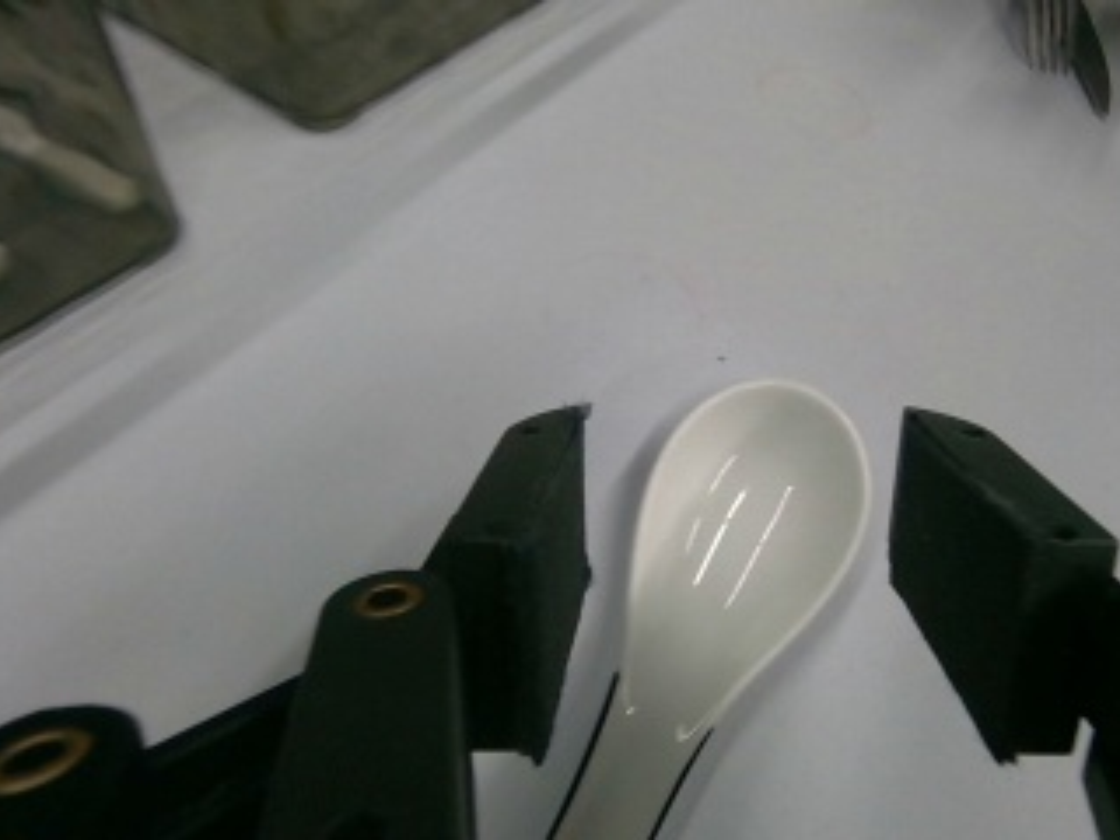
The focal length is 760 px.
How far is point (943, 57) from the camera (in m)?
0.295
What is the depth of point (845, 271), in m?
0.216
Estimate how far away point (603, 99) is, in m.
0.237
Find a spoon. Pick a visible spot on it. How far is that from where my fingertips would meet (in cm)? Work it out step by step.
Where the fingertips would meet: pixel (740, 471), depth ~ 11.4 cm
Spoon: pixel (754, 505), depth ~ 16.5 cm
Forward = object depth - fingertip depth = 16.5 - 11.4 = 5.1 cm
Right of the fingertips ~ 0.7 cm
Down from the fingertips ~ 1.1 cm
Straight-line distance = sqrt(forward**2 + right**2 + down**2) = sqrt(5.1**2 + 0.7**2 + 1.1**2) = 5.3 cm
